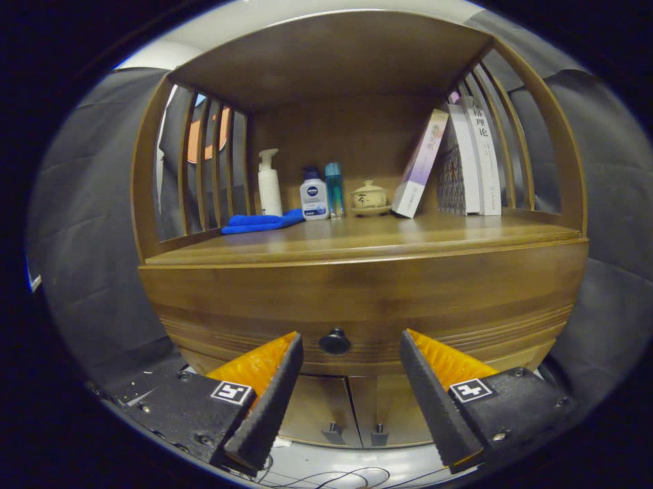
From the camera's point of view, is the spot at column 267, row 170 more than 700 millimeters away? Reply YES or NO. NO
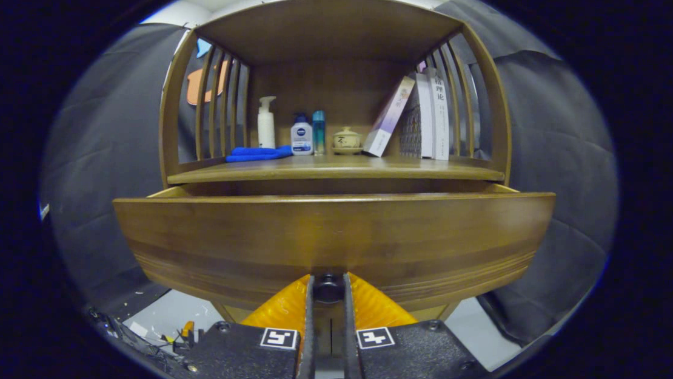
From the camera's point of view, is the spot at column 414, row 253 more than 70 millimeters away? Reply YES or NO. YES
